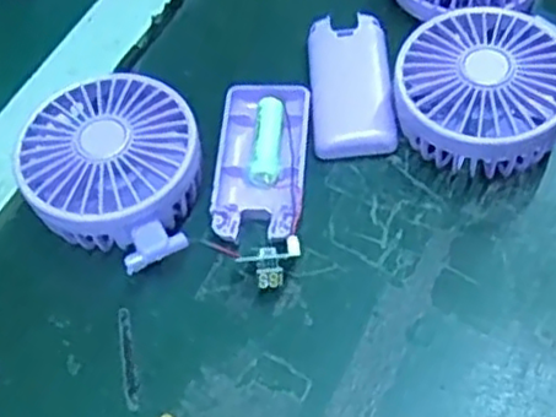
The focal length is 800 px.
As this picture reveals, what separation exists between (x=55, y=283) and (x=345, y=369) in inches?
5.82

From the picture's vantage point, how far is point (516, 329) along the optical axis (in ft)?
1.174

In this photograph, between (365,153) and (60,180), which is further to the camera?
(365,153)

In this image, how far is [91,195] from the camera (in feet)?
1.217

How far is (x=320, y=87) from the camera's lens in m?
0.433

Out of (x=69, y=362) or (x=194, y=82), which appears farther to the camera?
(x=194, y=82)

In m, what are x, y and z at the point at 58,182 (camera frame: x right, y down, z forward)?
(-0.103, -0.012, 0.376)

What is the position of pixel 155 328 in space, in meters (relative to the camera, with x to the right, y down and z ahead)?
(-0.058, 0.056, 0.378)

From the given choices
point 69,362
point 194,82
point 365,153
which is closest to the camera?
point 69,362

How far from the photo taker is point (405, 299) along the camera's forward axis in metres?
0.373

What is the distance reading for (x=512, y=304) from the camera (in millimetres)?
365

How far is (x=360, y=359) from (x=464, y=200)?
99mm

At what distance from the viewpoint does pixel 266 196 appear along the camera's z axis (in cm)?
40.6

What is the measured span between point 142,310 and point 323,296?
0.087m

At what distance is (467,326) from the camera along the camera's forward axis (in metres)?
0.358

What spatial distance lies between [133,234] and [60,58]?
0.144 metres

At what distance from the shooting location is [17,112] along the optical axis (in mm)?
447

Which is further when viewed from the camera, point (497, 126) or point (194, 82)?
point (194, 82)

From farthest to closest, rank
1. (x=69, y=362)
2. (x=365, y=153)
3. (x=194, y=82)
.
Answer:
(x=194, y=82)
(x=365, y=153)
(x=69, y=362)

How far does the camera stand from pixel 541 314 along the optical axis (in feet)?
1.184

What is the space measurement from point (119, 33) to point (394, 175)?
0.188m

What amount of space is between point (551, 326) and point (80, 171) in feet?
0.751

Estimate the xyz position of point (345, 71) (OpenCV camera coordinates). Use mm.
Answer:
(37, -75, 432)
